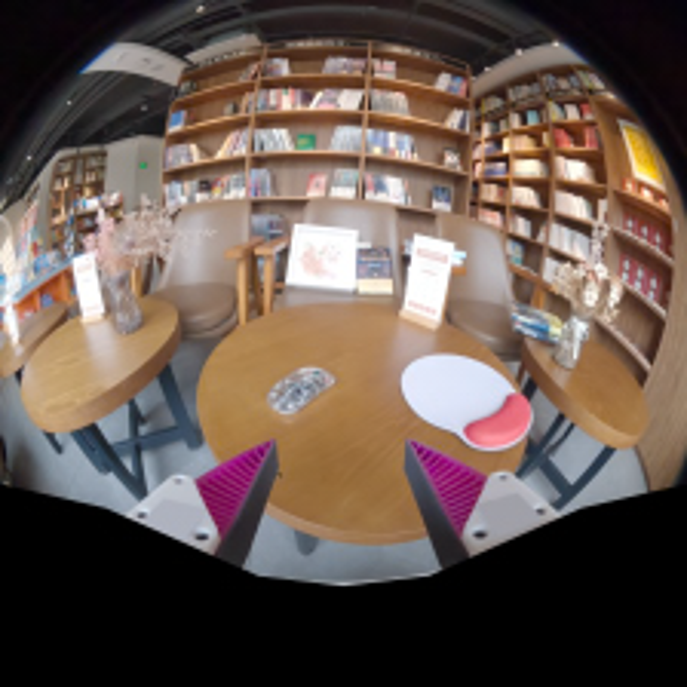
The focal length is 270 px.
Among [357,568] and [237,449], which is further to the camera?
[357,568]

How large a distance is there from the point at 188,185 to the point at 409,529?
2.527 metres

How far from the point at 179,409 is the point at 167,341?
13.33 inches

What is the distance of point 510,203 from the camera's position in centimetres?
245.2

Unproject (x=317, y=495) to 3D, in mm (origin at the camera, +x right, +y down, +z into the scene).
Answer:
(-29, 168, 261)

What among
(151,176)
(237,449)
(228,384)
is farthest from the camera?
(151,176)

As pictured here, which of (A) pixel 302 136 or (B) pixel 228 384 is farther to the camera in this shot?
(A) pixel 302 136

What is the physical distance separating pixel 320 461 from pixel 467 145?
2.443 m

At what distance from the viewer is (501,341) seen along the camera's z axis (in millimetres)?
869

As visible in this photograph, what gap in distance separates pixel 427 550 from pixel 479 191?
14.386ft

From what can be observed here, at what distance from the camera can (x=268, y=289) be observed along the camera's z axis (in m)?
1.031

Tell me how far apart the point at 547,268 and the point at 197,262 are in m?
2.917

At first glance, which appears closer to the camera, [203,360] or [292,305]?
[292,305]

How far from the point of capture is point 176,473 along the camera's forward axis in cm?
69.9

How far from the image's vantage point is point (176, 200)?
5.666ft

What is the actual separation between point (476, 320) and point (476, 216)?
354.1 centimetres

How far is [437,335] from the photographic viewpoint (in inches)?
24.65

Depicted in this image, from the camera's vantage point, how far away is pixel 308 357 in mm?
499

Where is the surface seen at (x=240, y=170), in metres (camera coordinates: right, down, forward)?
(-0.887, -1.483, 1.832)

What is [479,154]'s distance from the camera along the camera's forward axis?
2915 millimetres

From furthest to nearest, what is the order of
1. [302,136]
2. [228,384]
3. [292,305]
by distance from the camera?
1. [302,136]
2. [292,305]
3. [228,384]

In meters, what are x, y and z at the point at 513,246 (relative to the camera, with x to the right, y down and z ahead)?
(2.148, -1.208, 2.734)

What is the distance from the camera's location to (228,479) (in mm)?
103
